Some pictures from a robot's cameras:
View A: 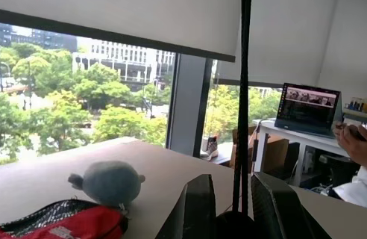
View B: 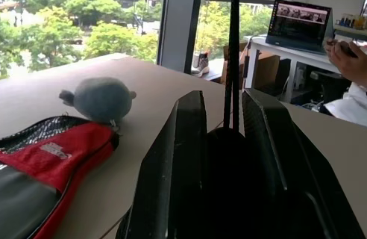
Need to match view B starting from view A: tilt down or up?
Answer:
Down
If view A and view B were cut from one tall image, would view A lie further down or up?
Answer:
Up
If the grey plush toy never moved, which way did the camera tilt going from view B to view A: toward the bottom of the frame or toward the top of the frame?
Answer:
Toward the top of the frame
